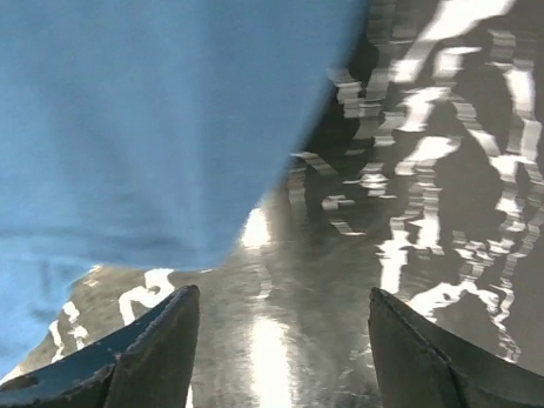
1. teleop check: sideways distance from claw to the blue cloth at [108, 105]?
Left 2.3 inches.
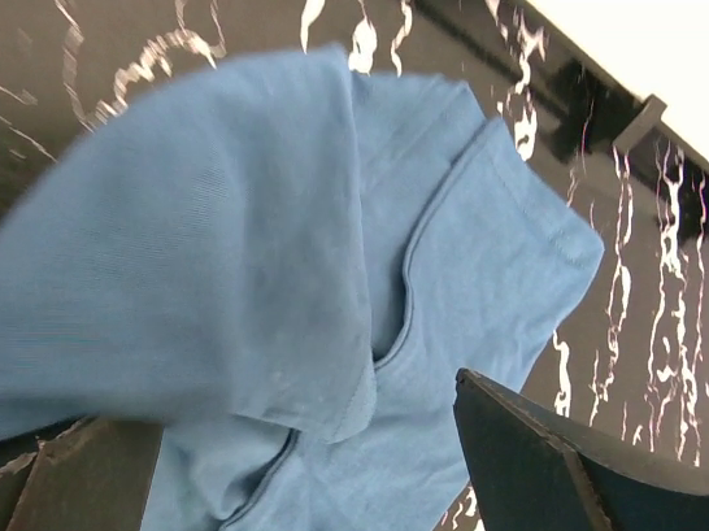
2. teleop check: sideways distance from claw to the blue cloth at [265, 266]?
Left 0.5 inches.
